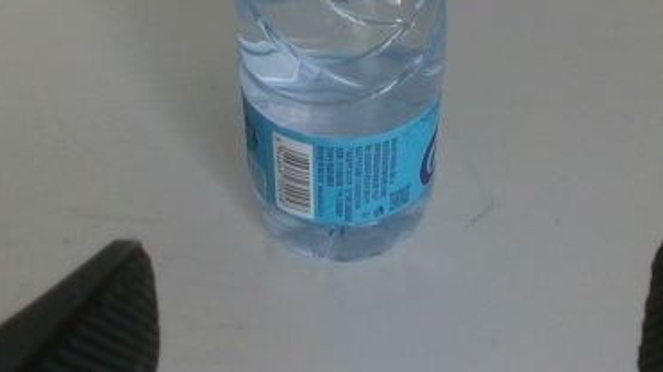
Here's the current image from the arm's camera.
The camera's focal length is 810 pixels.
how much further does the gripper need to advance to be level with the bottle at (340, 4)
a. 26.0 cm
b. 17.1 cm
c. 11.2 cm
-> c. 11.2 cm
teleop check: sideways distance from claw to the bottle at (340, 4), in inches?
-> Left: 0.5 in.
